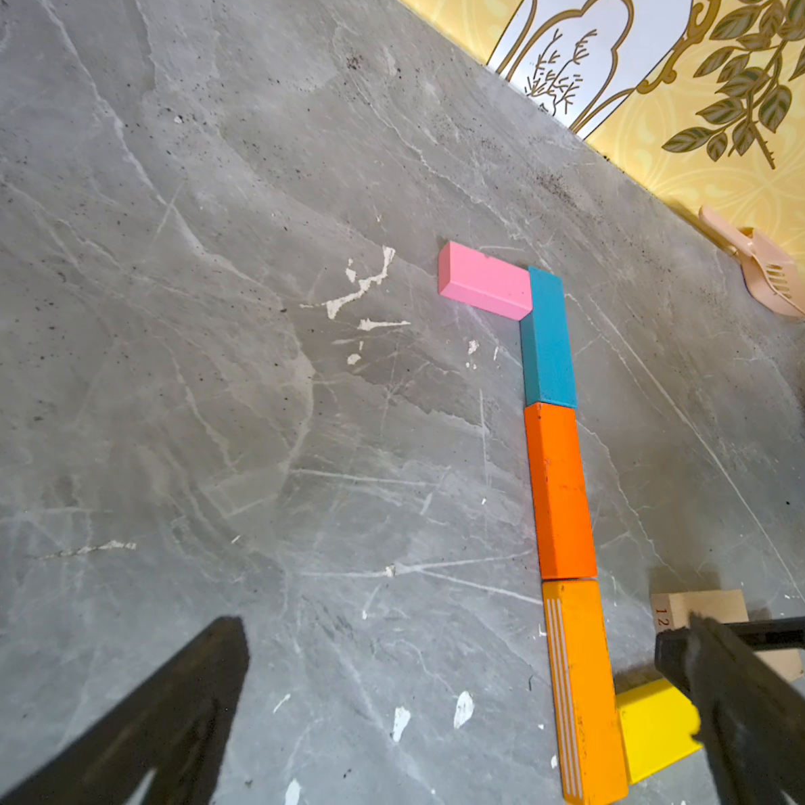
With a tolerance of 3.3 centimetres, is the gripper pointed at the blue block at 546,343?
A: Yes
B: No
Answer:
B
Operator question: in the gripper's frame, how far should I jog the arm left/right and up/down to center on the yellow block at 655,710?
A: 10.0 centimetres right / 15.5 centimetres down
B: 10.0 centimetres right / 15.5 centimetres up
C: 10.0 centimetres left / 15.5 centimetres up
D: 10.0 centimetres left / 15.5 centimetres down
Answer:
A
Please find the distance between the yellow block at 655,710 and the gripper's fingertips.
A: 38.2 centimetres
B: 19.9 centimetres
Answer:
B
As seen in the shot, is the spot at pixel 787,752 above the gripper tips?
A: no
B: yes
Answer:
A
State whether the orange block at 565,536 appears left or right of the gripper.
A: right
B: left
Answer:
A
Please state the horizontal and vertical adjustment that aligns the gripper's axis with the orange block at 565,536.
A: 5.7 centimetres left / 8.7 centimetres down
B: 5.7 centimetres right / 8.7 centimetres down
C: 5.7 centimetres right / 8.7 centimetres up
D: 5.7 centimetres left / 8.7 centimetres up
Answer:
B
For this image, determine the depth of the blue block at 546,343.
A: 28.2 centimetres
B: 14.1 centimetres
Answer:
A
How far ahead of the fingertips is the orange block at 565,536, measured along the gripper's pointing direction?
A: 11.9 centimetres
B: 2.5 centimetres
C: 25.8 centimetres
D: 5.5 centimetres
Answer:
A
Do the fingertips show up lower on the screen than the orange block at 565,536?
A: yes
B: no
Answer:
A
